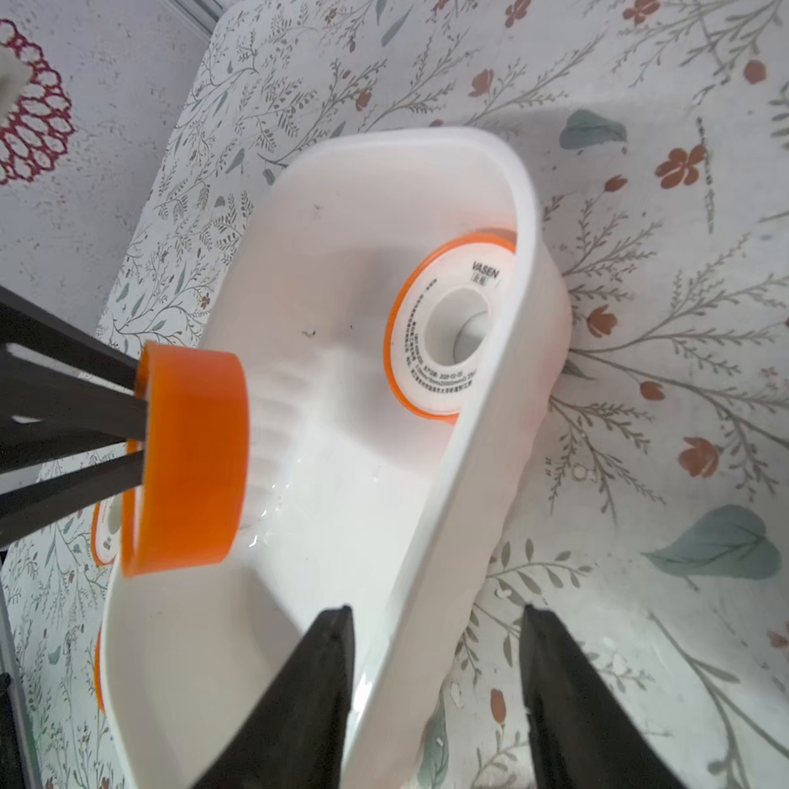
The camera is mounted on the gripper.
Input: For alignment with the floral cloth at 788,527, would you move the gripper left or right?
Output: right
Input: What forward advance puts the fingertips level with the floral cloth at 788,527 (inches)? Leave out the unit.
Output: 1.2
